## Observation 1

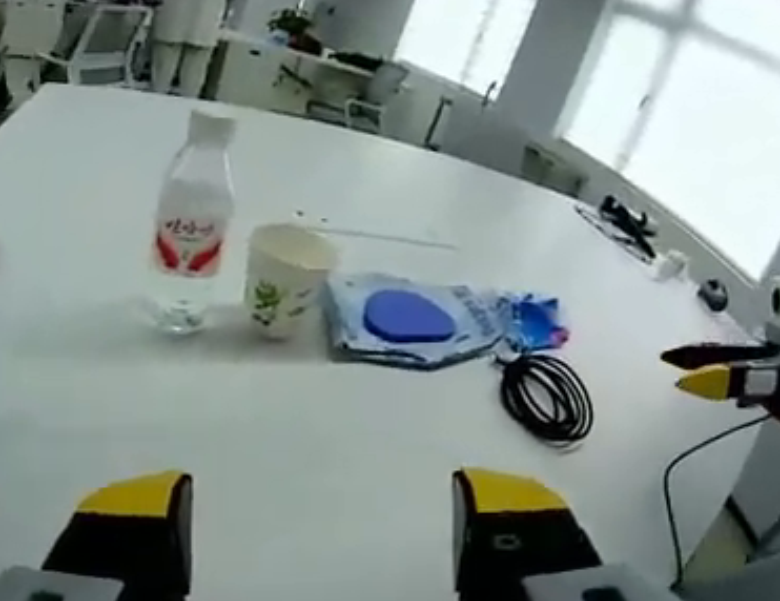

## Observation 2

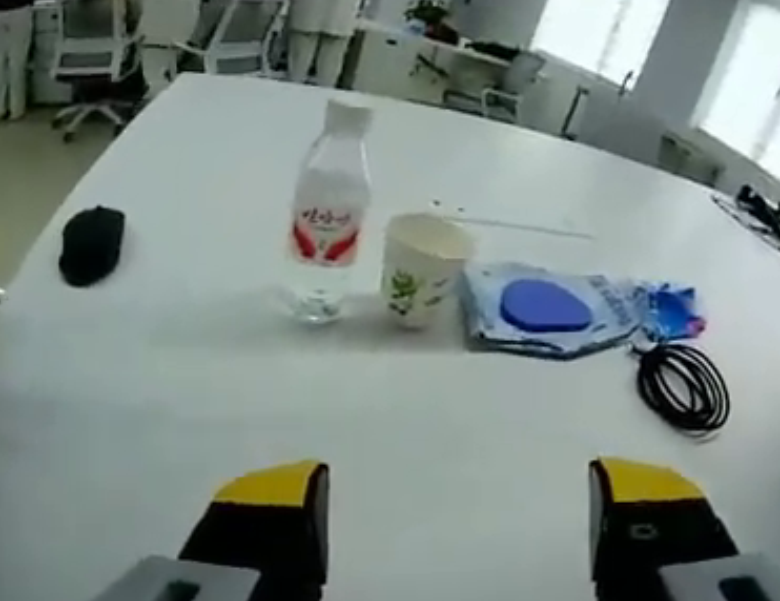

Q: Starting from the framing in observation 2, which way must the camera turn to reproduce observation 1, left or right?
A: right
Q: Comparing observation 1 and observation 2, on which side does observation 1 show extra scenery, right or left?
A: right
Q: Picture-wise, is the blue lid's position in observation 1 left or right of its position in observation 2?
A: left
